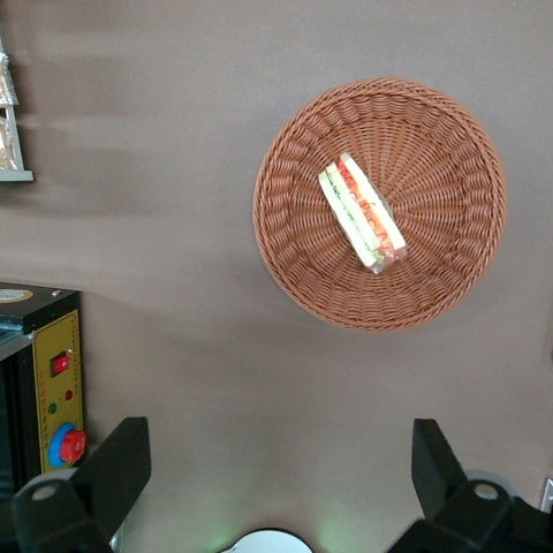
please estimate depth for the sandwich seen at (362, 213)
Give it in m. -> 0.486 m
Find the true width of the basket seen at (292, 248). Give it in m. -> 0.288 m
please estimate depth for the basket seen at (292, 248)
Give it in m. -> 0.572 m
